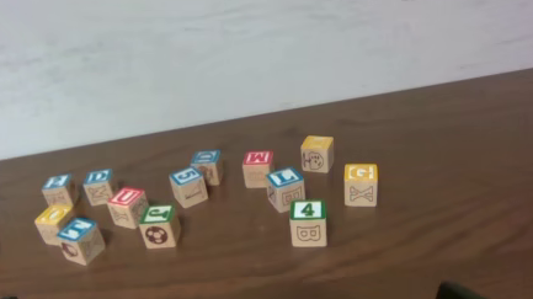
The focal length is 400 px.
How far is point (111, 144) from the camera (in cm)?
61.6
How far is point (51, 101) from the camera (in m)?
0.597
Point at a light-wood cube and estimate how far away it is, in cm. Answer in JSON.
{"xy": [360, 171], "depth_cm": 38.3}
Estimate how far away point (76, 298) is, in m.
0.346
